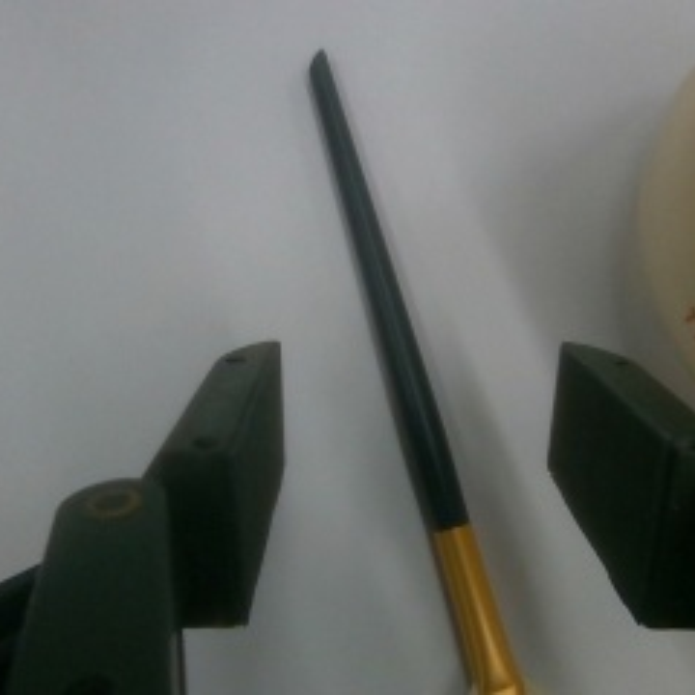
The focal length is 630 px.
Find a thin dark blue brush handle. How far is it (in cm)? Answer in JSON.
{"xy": [418, 421], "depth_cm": 12.7}
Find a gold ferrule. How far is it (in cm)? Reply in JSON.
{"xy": [453, 542], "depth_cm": 12.0}
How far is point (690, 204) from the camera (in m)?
0.11
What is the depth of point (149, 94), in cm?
14.5
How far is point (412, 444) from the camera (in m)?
0.13
